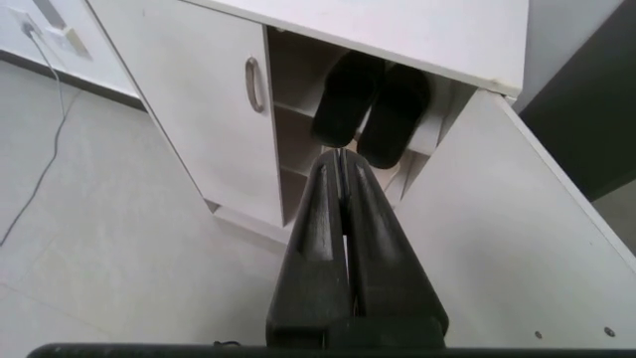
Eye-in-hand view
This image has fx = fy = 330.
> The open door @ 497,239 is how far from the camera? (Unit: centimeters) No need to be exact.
42 cm
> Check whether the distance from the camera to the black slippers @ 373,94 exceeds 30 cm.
Yes
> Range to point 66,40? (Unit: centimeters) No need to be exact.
110 cm
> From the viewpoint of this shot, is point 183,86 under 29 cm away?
No
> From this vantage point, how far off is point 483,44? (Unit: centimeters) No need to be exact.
37 cm
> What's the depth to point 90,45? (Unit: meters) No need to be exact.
1.13 m
